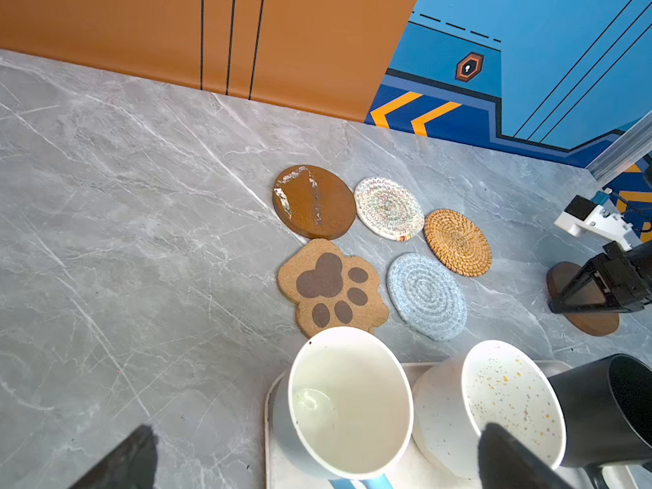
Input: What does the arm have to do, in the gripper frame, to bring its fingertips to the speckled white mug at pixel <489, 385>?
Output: 16.2cm right, 15.3cm down and 16.2cm forward
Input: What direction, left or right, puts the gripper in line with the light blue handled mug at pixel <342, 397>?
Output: right
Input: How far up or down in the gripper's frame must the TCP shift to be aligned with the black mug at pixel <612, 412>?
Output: 14.4cm down
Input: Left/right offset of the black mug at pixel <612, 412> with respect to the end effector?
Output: 24.7cm right
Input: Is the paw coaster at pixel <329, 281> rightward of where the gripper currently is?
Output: yes
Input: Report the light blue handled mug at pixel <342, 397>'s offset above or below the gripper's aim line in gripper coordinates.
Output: 13.9cm down
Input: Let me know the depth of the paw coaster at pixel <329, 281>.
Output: 36.5cm
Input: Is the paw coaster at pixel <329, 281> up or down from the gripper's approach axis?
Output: down
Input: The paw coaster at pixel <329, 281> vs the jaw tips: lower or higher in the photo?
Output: higher
